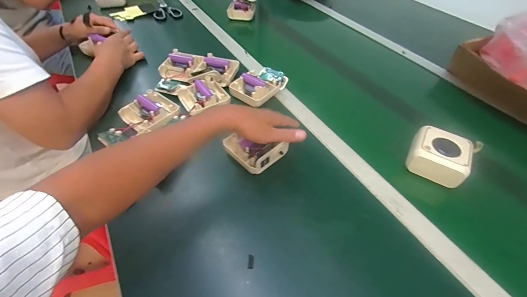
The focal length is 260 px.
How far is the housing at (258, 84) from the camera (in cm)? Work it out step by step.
Endpoints: (239, 99), (279, 71)
Physical size ≈ 11.7 cm
Size in pixels = sqrt((279 - 239)^2 + (99 - 71)^2) = 49 px
Distance = focal length * physical size / size in pixels = 260 * 11.7 / 49 = 62.1 cm
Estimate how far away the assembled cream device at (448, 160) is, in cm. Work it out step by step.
Endpoints: (410, 146), (471, 167)
Physical size ≈ 11.3 cm
Size in pixels = sqrt((471 - 410)^2 + (167 - 146)^2) = 65 px
Distance = focal length * physical size / size in pixels = 260 * 11.3 / 65 = 45.2 cm
